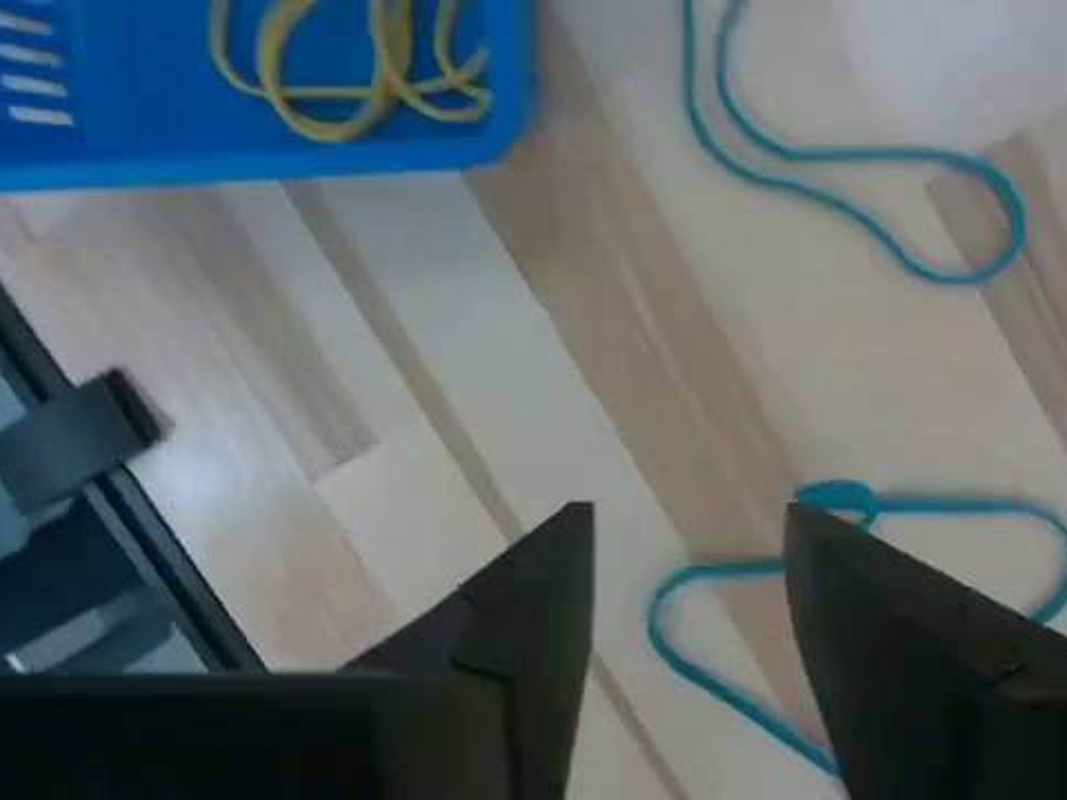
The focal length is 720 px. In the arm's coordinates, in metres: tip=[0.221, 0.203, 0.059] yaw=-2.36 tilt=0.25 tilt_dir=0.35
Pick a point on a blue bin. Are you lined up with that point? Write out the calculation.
Blue bin: at (143, 123)
Where the gripper would land: (734, 408)
Gap right in the picture ≈ -0.156 m
Gap up in the picture ≈ 0.069 m
Picture right, in the arm's axes = (cos(yaw), sin(yaw)) = (cos(-2.36), sin(-2.36)) = (-0.710, -0.704)
Picture up, in the arm's axes = (-sin(yaw), cos(yaw)) = (0.704, -0.710)
Move = gap right · picture right + gap up · picture up = -0.156 · (-0.710, -0.704) + 0.069 · (0.704, -0.710) = (0.159, 0.061) m
Target = tip + move = (0.221, 0.203) + (0.159, 0.061) = (0.380, 0.264) m
Distance to move = √(0.159² + 0.061²) = 0.170 m
Lined up (within 0.02 m)? 0.170 ≥ 0.02, so no
